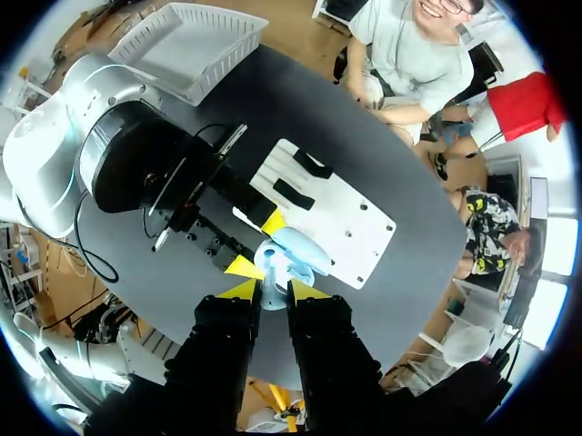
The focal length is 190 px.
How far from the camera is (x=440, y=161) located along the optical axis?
1.156 metres

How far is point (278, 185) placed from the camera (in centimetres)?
30.2

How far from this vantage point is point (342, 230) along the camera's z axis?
0.343 metres

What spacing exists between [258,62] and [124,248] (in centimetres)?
48.6

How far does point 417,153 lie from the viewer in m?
1.206

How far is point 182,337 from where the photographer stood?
31.5 centimetres

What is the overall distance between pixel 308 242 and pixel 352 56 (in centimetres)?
72.6

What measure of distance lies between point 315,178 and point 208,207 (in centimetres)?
19.3

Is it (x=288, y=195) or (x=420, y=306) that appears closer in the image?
(x=288, y=195)

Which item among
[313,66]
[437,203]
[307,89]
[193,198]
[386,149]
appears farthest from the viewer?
[313,66]

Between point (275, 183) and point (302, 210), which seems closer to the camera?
point (275, 183)

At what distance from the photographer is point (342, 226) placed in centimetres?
34.3

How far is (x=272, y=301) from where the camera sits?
9.7 centimetres

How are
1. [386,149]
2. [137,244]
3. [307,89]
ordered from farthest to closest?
[386,149] → [307,89] → [137,244]

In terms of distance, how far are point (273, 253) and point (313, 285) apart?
245 mm

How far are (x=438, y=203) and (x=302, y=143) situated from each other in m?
0.402

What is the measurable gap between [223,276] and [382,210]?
339mm

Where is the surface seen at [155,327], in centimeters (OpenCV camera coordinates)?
(-28.1, 26.1, 30.8)

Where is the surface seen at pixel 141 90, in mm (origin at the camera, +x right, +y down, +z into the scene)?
(-130, -114, 116)

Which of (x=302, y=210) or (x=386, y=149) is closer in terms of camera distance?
(x=302, y=210)

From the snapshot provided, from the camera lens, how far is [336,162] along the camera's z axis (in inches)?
13.64

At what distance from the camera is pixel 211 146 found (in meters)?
0.137

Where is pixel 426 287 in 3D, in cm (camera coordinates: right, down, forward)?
(40.9, 21.2, 39.3)
